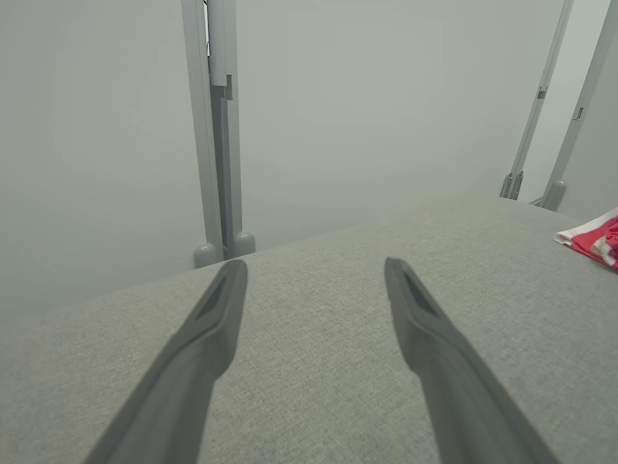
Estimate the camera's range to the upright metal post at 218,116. approx. 53.6 cm
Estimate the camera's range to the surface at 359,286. approx. 28.6 cm
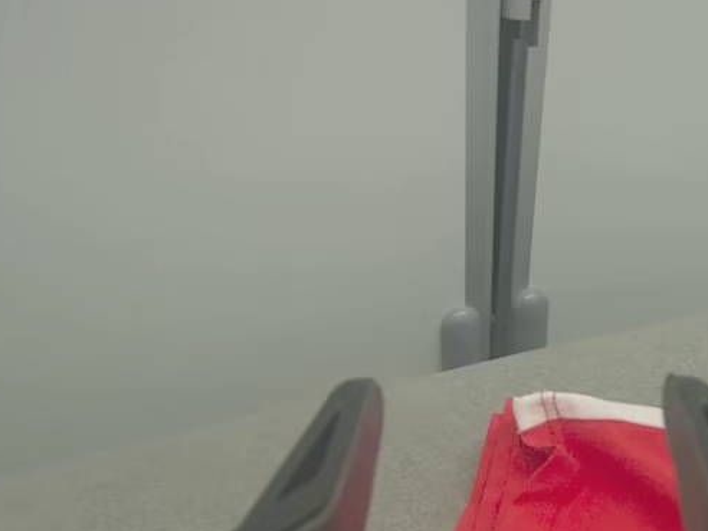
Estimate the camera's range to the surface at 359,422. approx. 9.5 cm
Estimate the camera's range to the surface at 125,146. approx. 52.8 cm
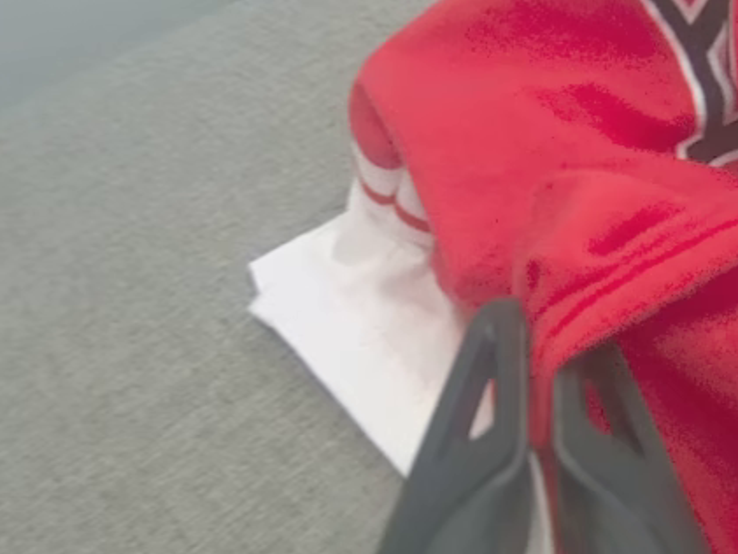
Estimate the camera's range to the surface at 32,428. approx. 22.1 cm
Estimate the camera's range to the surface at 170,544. approx. 19.4 cm
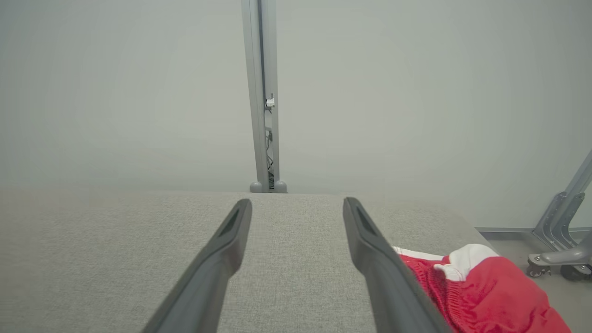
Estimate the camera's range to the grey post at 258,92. approx. 60.1 cm
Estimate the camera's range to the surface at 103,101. approx. 59.7 cm
